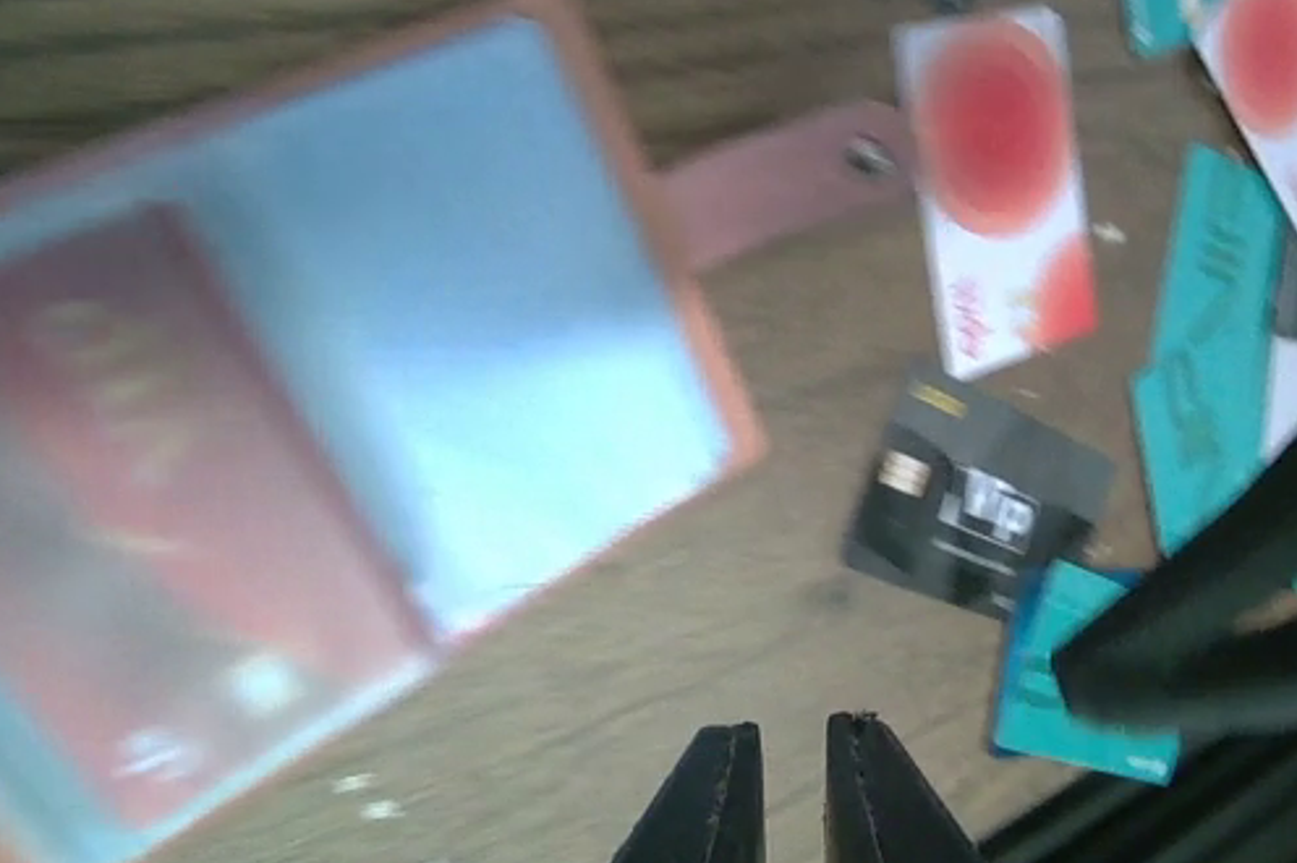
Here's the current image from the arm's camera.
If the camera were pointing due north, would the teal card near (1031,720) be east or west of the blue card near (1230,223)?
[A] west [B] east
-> A
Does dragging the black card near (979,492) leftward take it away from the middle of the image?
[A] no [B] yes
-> A
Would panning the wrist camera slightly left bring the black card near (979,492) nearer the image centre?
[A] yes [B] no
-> B
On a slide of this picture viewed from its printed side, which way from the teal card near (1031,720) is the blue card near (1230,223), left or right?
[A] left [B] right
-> B
